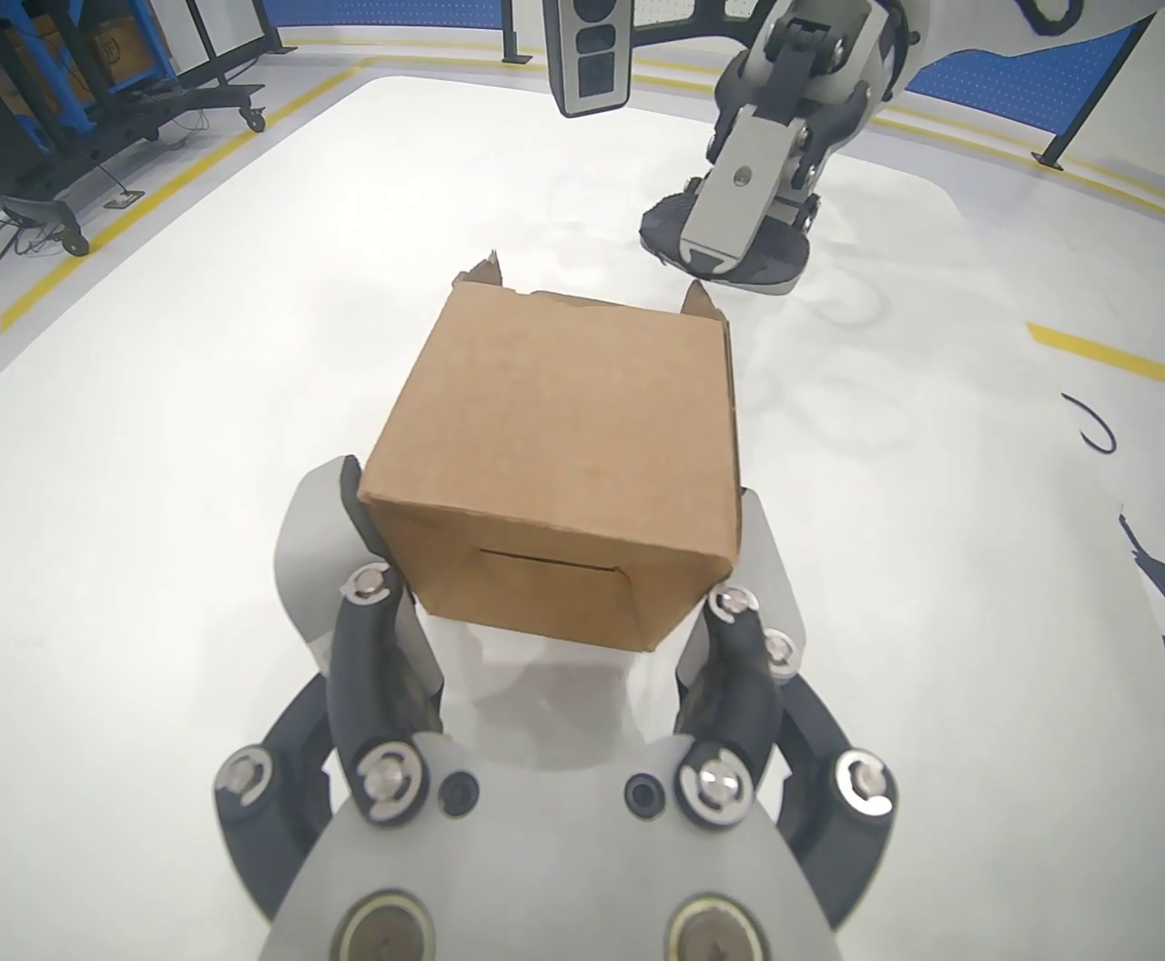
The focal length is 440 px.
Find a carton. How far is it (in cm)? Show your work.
Pixel: (565, 420)
Edges: (372, 452), (739, 475)
Apparent size = √((739 - 372)² + (475 - 452)²) = 368 px
Physical size ≈ 8.1 cm
Distance = focal length × physical size / apparent size = 440 × 8.1 / 368 = 9.7 cm
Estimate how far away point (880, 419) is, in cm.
22.0
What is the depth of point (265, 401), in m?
0.201
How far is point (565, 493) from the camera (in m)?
0.090
